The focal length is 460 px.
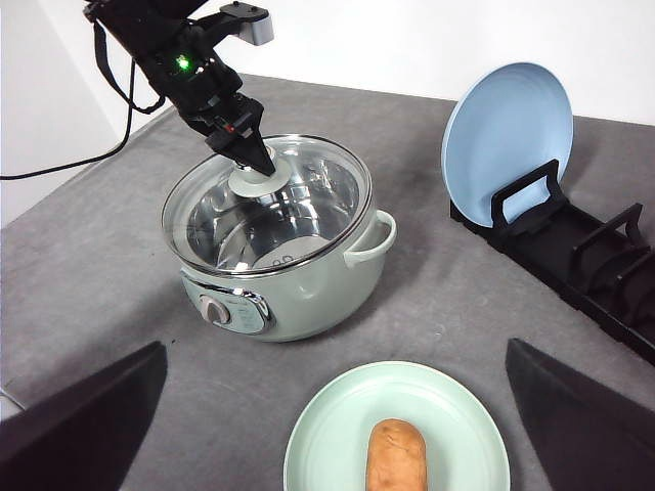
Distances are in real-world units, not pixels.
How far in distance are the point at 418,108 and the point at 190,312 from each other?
547 millimetres

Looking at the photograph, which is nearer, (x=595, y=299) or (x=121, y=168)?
(x=595, y=299)

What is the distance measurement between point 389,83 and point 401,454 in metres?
0.72

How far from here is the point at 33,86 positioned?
1416 mm

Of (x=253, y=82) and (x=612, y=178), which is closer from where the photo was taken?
(x=612, y=178)

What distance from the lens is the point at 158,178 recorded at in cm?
85.6

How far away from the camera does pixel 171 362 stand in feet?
1.84

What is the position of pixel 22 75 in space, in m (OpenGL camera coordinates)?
(-0.937, 0.505, -1.381)

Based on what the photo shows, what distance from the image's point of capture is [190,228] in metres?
0.55

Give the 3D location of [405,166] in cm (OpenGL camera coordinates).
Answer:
(11.3, 12.7, -75.0)

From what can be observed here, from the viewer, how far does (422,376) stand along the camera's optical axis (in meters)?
0.48

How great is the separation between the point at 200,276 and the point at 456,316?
29.2 cm

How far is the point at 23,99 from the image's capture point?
140.6 centimetres

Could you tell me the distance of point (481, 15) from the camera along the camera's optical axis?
740 mm

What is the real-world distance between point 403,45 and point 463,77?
0.12 metres

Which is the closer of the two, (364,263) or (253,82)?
(364,263)

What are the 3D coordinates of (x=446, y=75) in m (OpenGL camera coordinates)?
(0.200, 0.307, -0.843)

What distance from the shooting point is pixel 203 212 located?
0.58m

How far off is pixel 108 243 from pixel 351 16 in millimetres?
590

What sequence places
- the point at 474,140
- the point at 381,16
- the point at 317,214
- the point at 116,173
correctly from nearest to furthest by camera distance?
the point at 474,140 → the point at 317,214 → the point at 381,16 → the point at 116,173

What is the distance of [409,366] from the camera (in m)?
0.48

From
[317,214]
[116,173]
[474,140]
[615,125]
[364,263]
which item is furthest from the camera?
[116,173]

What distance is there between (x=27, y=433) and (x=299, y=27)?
3.254ft
